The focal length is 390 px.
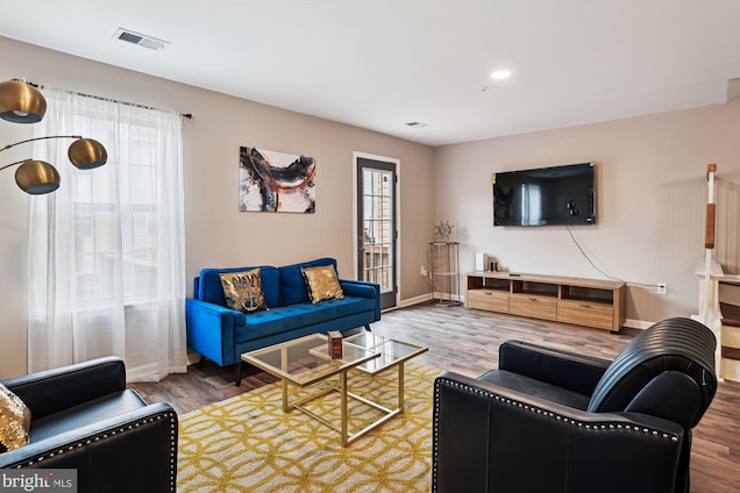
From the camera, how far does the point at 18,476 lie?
114 cm

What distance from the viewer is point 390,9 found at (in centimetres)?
230

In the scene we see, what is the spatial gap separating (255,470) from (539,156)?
5.05 meters

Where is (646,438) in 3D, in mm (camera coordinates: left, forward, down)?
(-852, 1197, 594)

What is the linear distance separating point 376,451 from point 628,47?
3.23 metres

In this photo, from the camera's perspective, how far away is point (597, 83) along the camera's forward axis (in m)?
3.51

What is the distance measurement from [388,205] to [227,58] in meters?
3.15

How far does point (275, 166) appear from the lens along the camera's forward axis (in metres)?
4.19

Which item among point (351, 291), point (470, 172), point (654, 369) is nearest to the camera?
point (654, 369)

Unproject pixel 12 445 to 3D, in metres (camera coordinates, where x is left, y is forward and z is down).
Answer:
(1.22, 1.32, 0.68)

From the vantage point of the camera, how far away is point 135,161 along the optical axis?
124 inches

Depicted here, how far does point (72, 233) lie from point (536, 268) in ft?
17.1

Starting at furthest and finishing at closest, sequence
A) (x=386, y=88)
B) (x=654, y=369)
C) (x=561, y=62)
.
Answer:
(x=386, y=88)
(x=561, y=62)
(x=654, y=369)

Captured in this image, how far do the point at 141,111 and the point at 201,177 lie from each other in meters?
0.71

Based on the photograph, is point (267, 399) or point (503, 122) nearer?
point (267, 399)

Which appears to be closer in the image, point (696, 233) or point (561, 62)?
point (561, 62)

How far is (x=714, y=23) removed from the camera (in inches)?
97.4

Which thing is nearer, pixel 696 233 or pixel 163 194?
pixel 163 194

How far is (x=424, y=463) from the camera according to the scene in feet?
6.77

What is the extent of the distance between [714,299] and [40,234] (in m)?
5.42

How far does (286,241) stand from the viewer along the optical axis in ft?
14.3

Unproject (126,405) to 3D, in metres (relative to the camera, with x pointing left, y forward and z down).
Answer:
(1.13, 1.79, 0.73)

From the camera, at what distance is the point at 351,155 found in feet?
16.6
